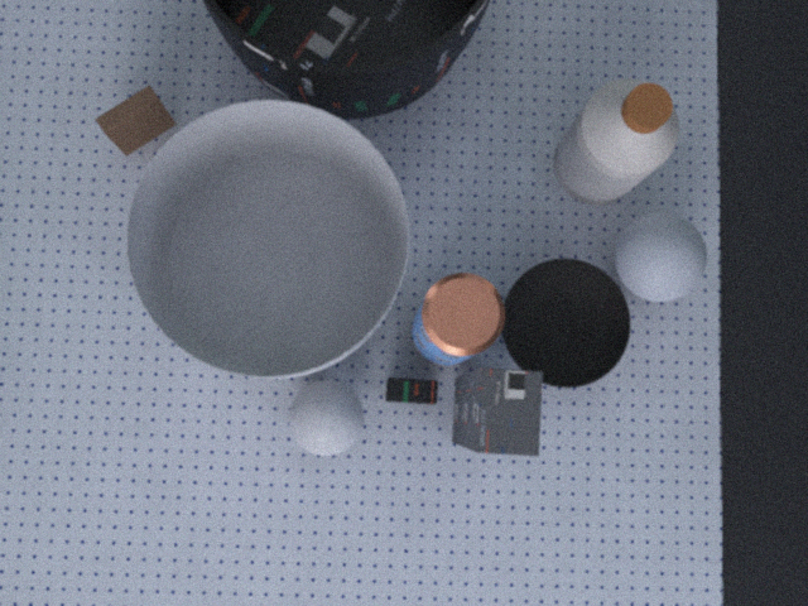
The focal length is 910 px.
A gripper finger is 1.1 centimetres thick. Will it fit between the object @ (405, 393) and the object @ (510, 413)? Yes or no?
yes
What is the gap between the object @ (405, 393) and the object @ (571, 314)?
5.8 centimetres
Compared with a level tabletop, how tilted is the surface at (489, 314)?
0 degrees
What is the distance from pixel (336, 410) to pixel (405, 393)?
5.1 centimetres
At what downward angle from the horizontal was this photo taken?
83 degrees
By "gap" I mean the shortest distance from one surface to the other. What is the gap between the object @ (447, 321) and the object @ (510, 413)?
1.0 centimetres
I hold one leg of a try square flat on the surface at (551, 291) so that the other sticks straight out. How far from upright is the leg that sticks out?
29 degrees
